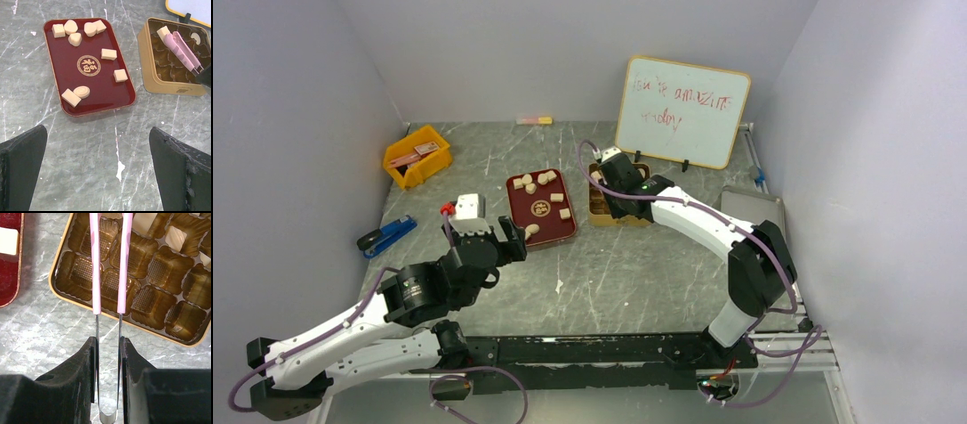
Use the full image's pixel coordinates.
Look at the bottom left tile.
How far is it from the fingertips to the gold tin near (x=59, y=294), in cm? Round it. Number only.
8

